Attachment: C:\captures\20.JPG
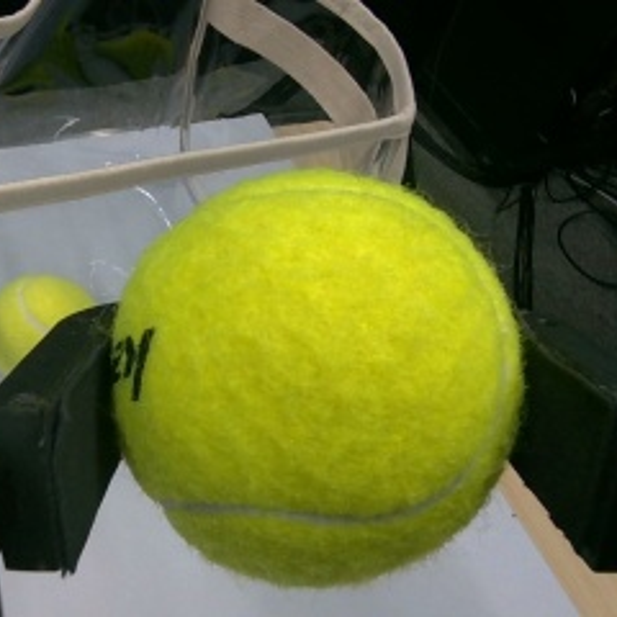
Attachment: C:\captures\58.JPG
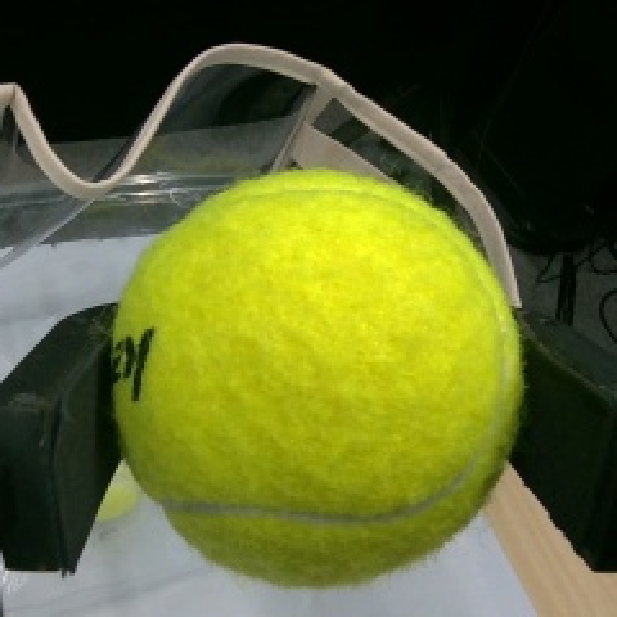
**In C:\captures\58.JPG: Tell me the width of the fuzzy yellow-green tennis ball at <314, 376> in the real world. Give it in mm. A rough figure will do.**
60

